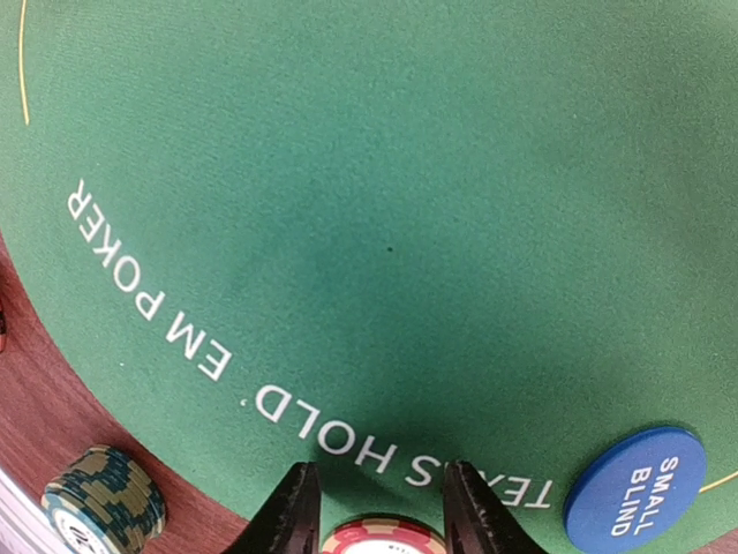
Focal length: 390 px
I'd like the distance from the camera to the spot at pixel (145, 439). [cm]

10.3 centimeters.

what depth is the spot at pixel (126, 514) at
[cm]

9.1 centimeters.

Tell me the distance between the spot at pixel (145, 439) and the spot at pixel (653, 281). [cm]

15.0 centimeters.

